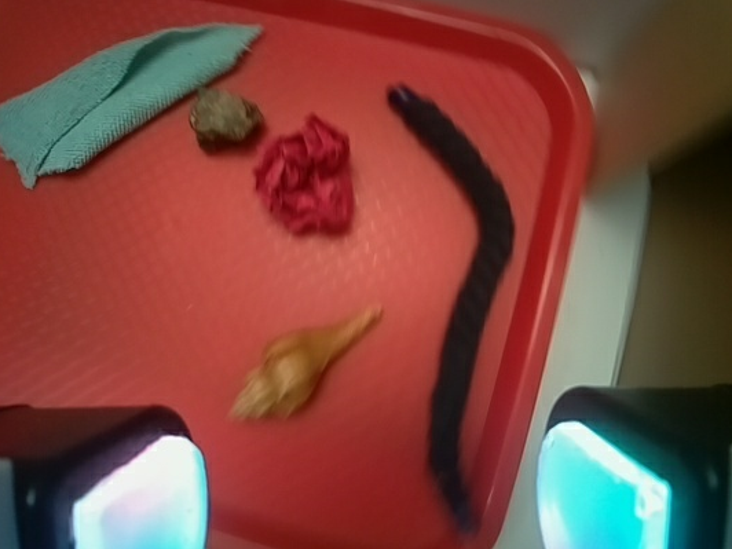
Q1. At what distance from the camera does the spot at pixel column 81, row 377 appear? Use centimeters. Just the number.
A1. 24.9

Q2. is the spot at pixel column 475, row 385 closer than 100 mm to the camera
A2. Nope

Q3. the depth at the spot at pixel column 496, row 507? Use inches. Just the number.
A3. 9.3

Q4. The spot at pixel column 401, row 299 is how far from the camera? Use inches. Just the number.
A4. 10.2

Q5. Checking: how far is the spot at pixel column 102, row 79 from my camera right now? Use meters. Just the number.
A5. 0.260

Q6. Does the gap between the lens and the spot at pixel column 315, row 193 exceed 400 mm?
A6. Nope

